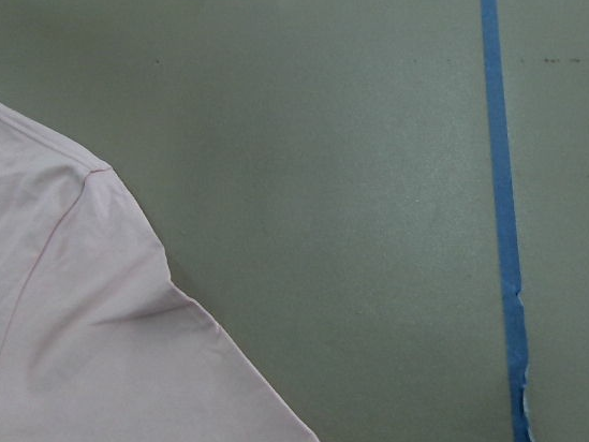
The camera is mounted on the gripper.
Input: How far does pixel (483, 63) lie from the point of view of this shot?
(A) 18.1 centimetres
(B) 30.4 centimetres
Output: B
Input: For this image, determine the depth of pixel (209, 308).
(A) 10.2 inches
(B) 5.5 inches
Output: A
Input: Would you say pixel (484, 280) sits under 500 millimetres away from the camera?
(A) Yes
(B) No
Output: A
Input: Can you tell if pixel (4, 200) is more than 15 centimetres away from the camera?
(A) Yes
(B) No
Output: A
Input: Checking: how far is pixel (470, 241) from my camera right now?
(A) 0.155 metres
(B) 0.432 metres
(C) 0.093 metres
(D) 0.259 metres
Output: D
